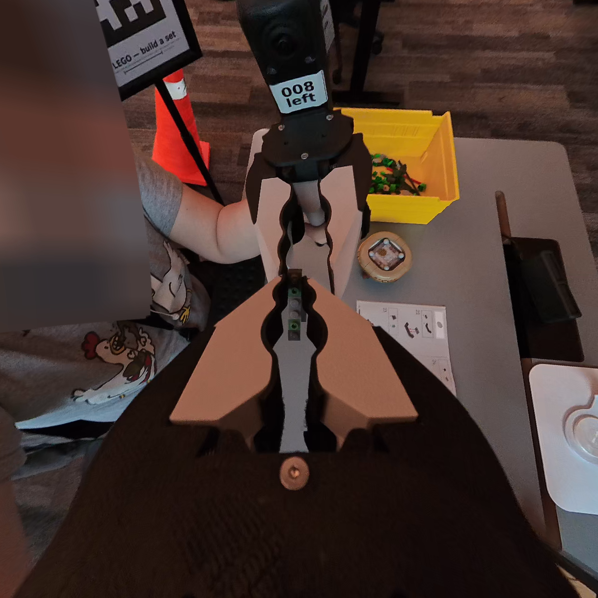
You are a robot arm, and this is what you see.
A straight line from the surface at (211, 66) to the surface at (341, 13) would be 0.94 m long.
In this image, the depth of the surface at (358, 9) is roughly 1.69 m.
The camera sees the surface at (351, 16) at a depth of 1.67 m.
In this photo, of the surface at (373, 352) and the surface at (438, 47), the more distant one is the surface at (438, 47).
Between the surface at (211, 66) and the surface at (98, 491), the one closer to the camera is the surface at (98, 491).
A string stretched from the surface at (373, 352) to the surface at (98, 491) would measure 0.08 m.
The camera is separated from the surface at (341, 13) by 1.66 m.
